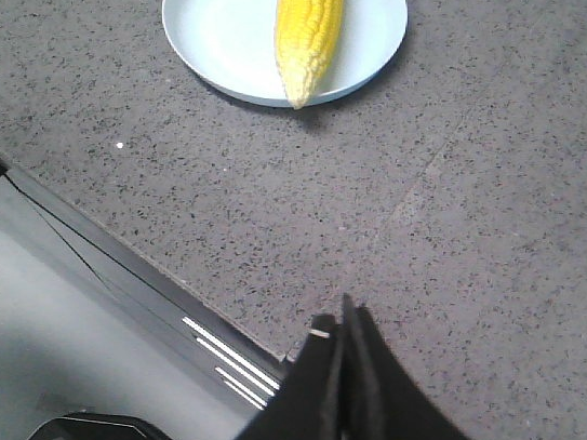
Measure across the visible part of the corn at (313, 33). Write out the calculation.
Actual size ≈ 4.3 cm
Opposite edges: (276, 30), (337, 36)
Size in pixels = √((337 − 276)² + (36 − 30)²) = 61 px
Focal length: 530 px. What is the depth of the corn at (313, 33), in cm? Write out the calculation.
Depth = focal length × actual size / size in pixels = 530 × 4.3 / 61 = 37.4 cm
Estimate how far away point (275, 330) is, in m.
0.304
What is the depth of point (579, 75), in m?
0.414
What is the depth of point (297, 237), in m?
0.333
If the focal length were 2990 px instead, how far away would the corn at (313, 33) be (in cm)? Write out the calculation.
Depth = focal length × actual size / size in pixels = 2990 × 4.3 / 61 = 210.8 cm
